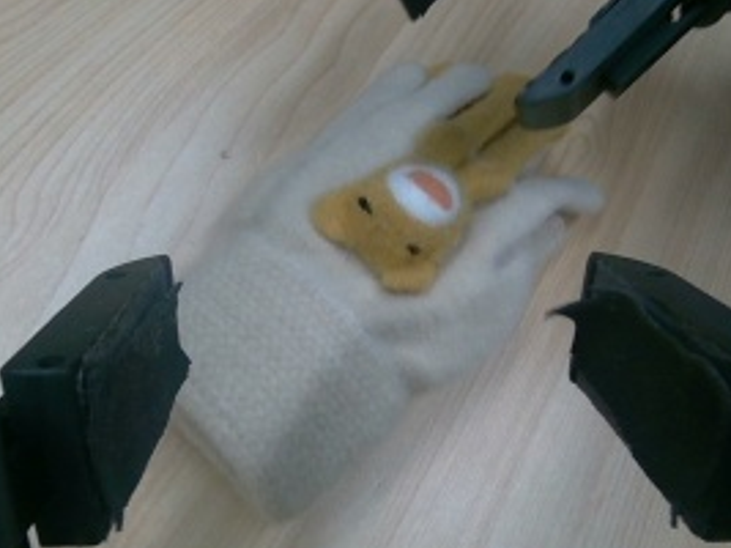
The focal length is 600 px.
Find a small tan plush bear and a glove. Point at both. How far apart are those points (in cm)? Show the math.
Small tan plush bear: pixel (395, 215), depth ≈ 16.6 cm
Glove: pixel (318, 349), depth ≈ 16.1 cm
Offset in the image plane ≈ 4.3 cm
Depth offset = 16.6 - 16.1 = 0.5 cm
Distance = √(offset in the image plane² + depth offset²) = √(4.3² + 0.5²) = 4.3 cm
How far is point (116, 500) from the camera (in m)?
0.081
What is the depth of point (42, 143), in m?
0.216
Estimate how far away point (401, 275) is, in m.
0.171
